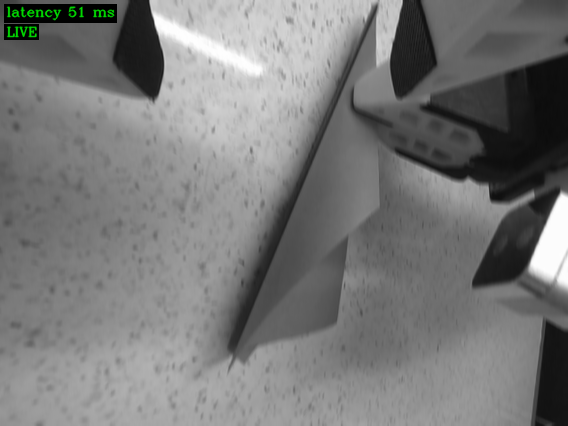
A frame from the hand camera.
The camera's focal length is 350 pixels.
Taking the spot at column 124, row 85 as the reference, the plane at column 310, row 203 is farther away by 8 centimeters.
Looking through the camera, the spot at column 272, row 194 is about 18 centimeters away.
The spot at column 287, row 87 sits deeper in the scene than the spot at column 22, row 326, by 7 centimeters.
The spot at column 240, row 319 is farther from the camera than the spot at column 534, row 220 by 3 centimeters.
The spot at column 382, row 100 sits 16 centimeters from the camera.
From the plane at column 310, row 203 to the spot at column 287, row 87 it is 7 centimeters.
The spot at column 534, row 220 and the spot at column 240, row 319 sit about 14 centimeters from each other.
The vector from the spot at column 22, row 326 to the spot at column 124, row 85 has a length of 9 centimeters.
